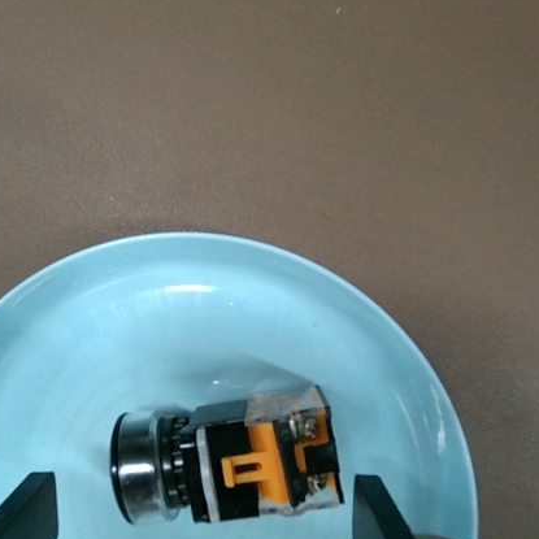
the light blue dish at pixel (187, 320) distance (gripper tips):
6 cm.
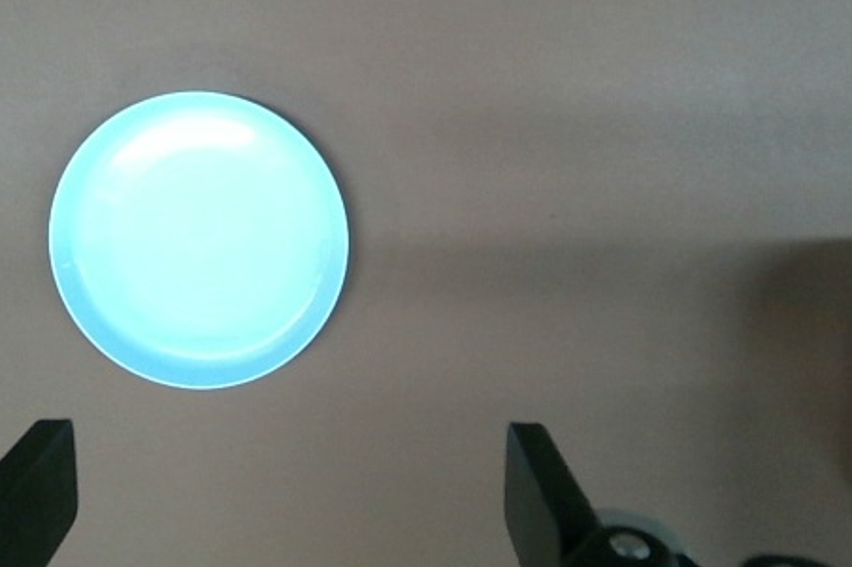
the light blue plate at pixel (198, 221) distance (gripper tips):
30 cm.
